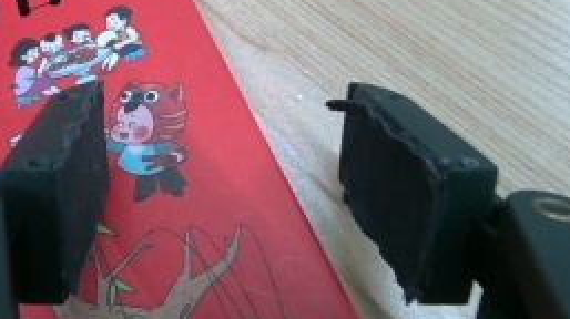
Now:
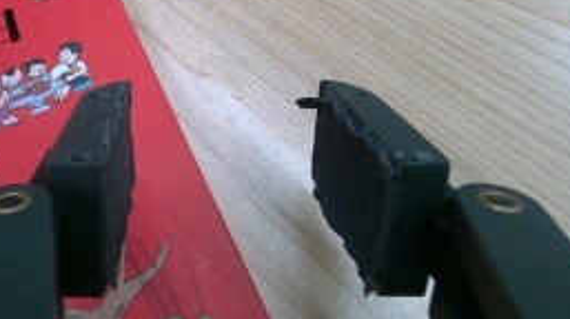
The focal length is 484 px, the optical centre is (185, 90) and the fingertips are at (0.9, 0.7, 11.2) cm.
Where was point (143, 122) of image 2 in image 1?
[202, 98]
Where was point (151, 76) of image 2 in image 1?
[211, 47]
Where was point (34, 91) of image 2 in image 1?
[78, 59]
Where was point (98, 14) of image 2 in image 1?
out of view
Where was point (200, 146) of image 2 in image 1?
[269, 125]
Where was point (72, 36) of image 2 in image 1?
[119, 0]
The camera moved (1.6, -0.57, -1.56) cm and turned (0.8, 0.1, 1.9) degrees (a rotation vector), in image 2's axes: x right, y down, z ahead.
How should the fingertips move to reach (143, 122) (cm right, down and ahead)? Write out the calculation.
Same point in image 1: (202, 98)
Lens distortion: small
With the camera's turn undone = (202, 98) rotated by (-0.8, -0.1, -1.9) degrees = (202, 104)
Shift in x = 202 − 143 = 59 px
Pixels from centre = 202 − 185 = 17 px
Depth = (focal length × move right − pixels from centre × move ahead) / shift = (484 × 1.6 − 17 × (-1.56)) / 59 = (774.4 − (-26.52)) / 59 = 800.92 / 59 = 13.6 cm
Right of the camera = (x − centre x) × depth / focal length = (143 − 185) × 13.6 / 484 = -1.2 cm
Down from the camera = (y − centre y) × depth / focal length = (122 − 90) × 13.6 / 484 = 0.9 cm
From the fingertips = (right, down, depth) − fingertips = (-1.2, 0.9, 13.6) − (0.9, 0.7, 11.2) = (-2.1, 0.2, 2.4) cm
If I closed now, would that point be between the fingertips? no
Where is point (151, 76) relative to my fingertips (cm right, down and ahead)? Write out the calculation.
Same point in image 1: (211, 47)
Lens distortion: small
With the camera's turn undone = (211, 47) rotated by (-0.8, -0.1, -1.9) degrees = (209, 53)
Shift in x = 209 − 151 = 58 px
Pixels from centre = 209 − 185 = 24 px
Depth = (focal length × move right − pixels from centre × move ahead) / shift = (484 × 1.6 − 24 × (-1.56)) / 58 = (774.4 − (-37.44)) / 58 = 811.84 / 58 = 14.0 cm
Right of the camera = (x − centre x) × depth / focal length = (151 − 185) × 14.0 / 484 = -1.0 cm
Down from the camera = (y − centre y) × depth / focal length = (76 − 90) × 14.0 / 484 = -0.4 cm
From the fingertips = (right, down, depth) − fingertips = (-1.0, -0.4, 14.0) − (0.9, 0.7, 11.2) = (-1.9, -1.1, 2.8) cm
If I closed now, would that point be between the fingertips? no
